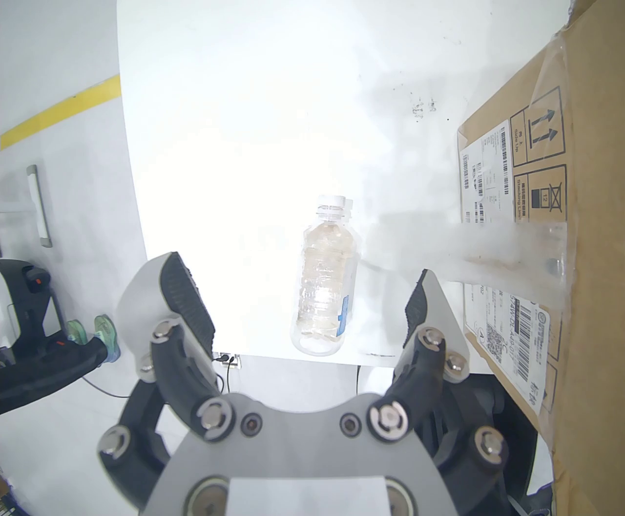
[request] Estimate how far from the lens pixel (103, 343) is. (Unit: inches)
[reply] 49.4 inches
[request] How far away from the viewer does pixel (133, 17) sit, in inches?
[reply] 11.8 inches
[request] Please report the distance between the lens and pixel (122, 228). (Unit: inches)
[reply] 45.3 inches
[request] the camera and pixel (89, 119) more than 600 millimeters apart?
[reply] yes
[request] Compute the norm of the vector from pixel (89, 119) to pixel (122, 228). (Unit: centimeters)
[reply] 55.6 centimeters
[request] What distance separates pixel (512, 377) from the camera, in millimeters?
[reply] 170 millimeters
